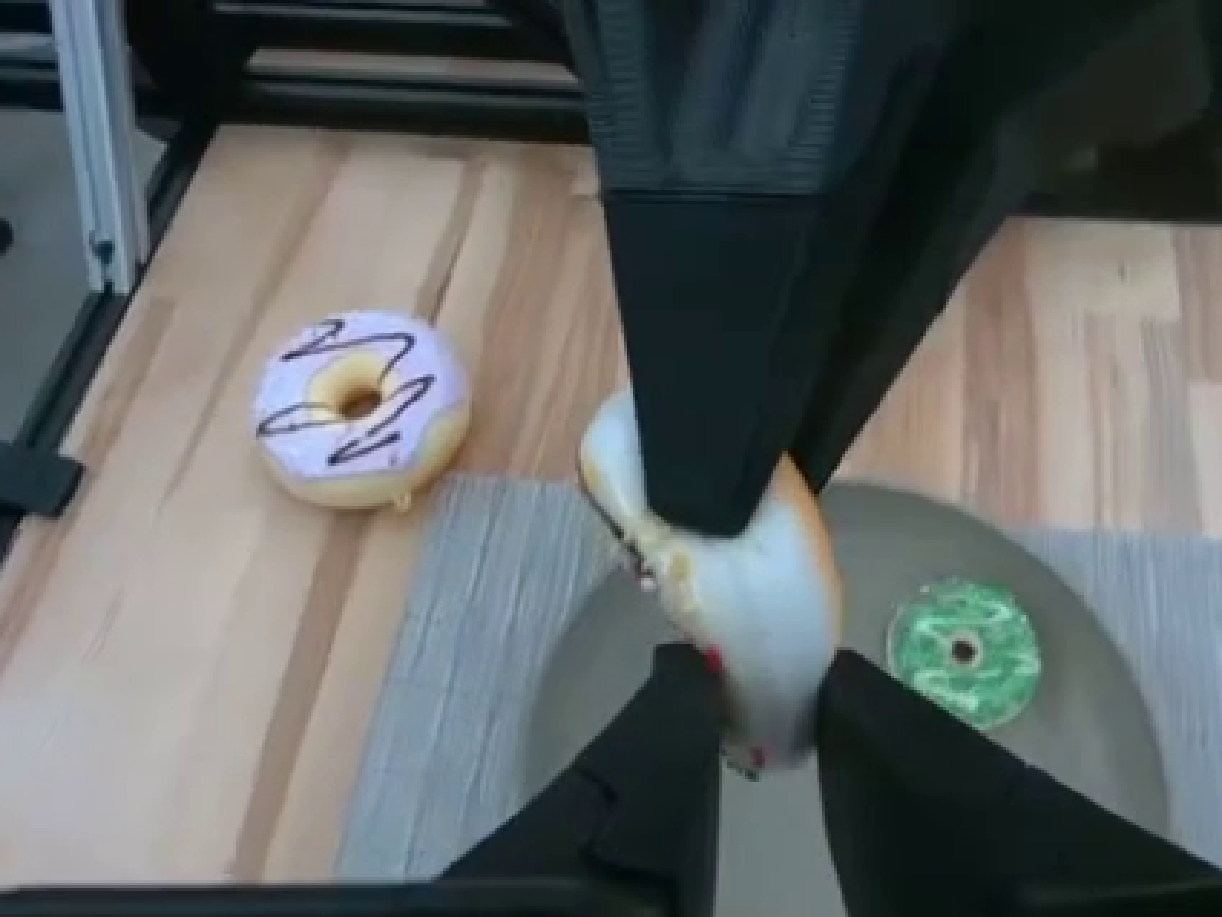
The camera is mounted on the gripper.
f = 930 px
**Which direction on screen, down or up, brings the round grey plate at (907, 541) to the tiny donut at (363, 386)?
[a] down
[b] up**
b

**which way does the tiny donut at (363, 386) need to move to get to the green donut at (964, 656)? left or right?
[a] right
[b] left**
a

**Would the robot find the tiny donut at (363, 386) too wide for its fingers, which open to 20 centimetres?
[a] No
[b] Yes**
a

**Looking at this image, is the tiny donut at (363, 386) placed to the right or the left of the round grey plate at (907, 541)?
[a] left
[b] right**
a

